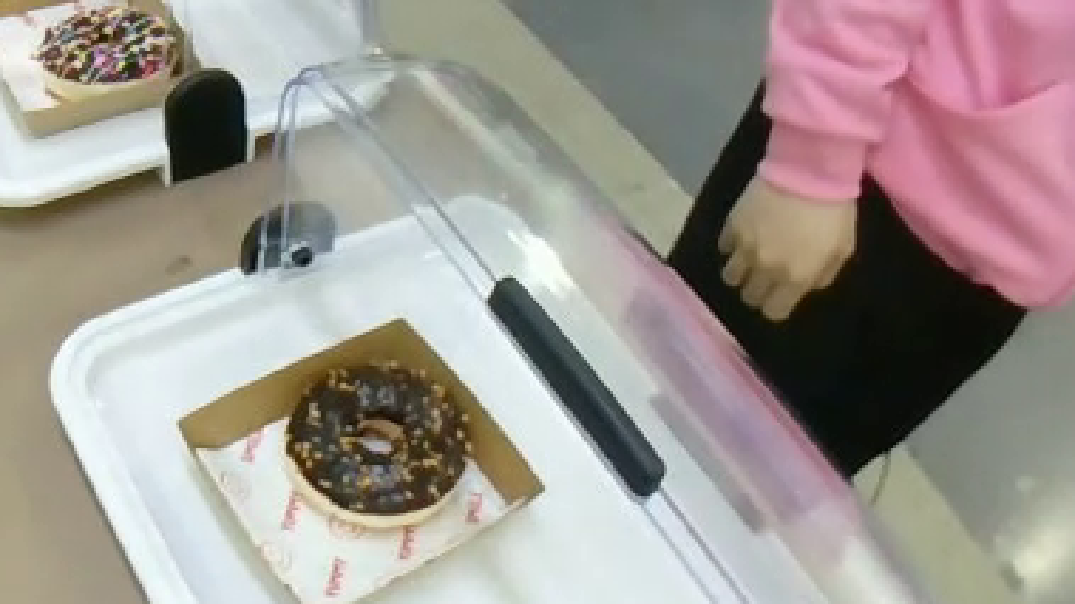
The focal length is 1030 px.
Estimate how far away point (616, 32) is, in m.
2.44
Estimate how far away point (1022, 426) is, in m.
1.93
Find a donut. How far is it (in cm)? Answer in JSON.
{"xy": [375, 432], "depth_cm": 52.5}
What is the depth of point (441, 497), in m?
0.51
